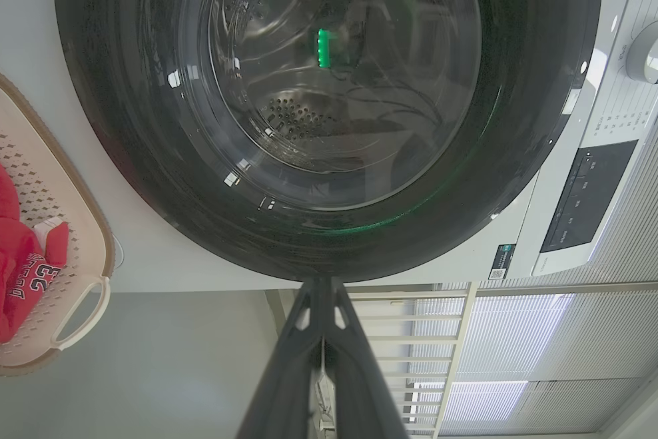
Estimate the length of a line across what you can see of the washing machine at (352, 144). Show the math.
Physical span ≈ 59.4 cm
Endpoints: (101, 144), (643, 144)
Apparent span = 643 - 101 = 542 px
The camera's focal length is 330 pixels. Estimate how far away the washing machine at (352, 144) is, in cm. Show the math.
Depth = focal length * physical span / apparent span = 330 * 59.4 / 542 = 36.2 cm
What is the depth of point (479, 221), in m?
0.362
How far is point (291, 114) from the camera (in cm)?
37.1
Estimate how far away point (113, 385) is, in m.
0.605
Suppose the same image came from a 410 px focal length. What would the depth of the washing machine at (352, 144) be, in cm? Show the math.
Depth = focal length * physical span / apparent span = 410 * 59.4 / 542 = 44.9 cm
